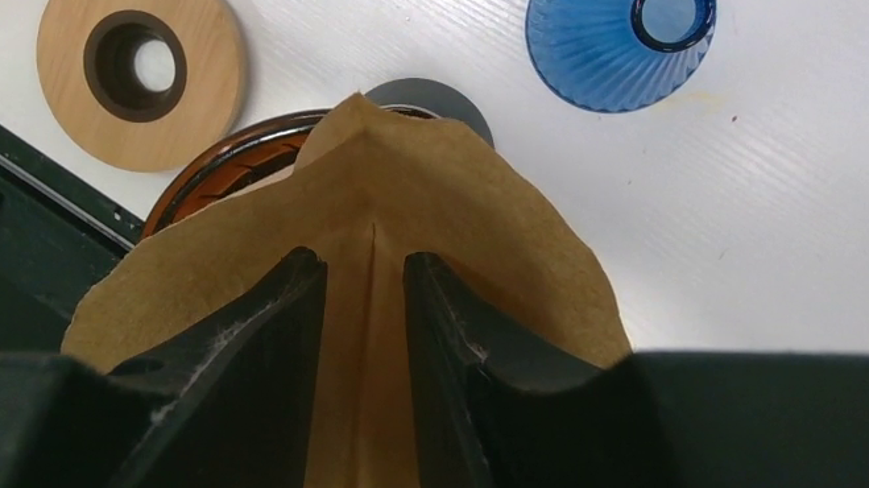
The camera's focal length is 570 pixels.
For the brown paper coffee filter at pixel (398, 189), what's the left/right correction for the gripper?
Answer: right by 0.008 meters
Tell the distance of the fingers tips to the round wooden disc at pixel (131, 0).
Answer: about 0.232 meters
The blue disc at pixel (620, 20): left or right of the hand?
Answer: right
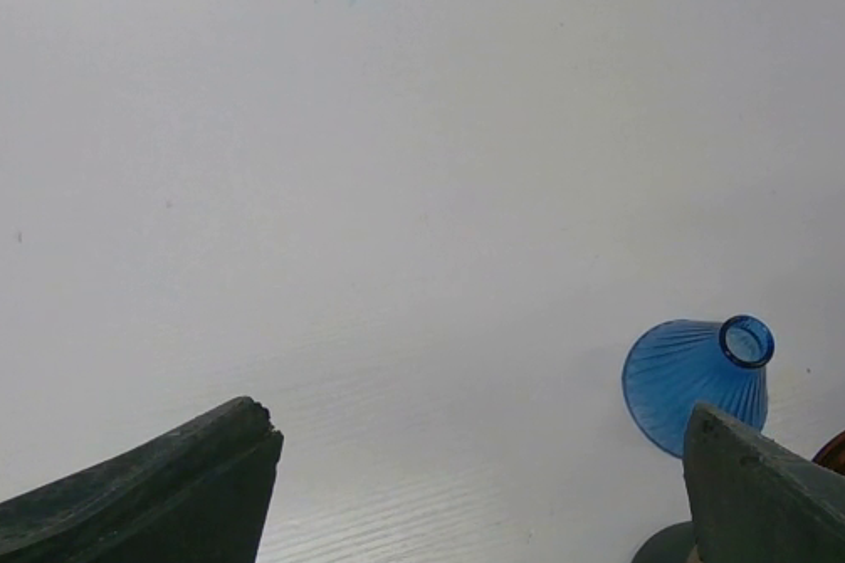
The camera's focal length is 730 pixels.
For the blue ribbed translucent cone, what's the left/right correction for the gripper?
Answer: right by 0.113 meters
